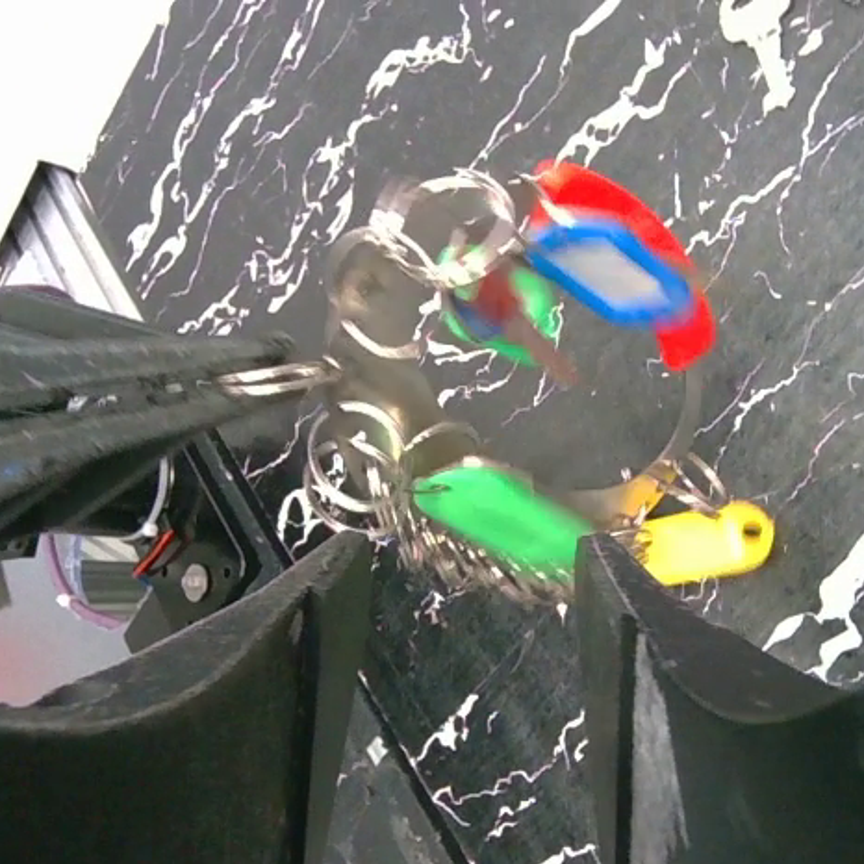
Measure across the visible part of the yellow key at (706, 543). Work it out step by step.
Actual span ~ 2.1 cm
Edge pixels: (700, 512), (714, 578)
Apparent span = sqrt((714 - 700)**2 + (578 - 512)**2) = 67 px
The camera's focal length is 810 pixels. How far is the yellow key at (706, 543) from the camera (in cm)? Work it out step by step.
Distance = focal length * actual span / apparent span = 810 * 2.1 / 67 = 25.4 cm
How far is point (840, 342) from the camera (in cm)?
25.6
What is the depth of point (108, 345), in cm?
13.7
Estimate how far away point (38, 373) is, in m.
0.131
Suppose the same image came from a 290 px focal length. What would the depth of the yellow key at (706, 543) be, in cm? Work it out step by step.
Distance = focal length * actual span / apparent span = 290 * 2.1 / 67 = 9.1 cm
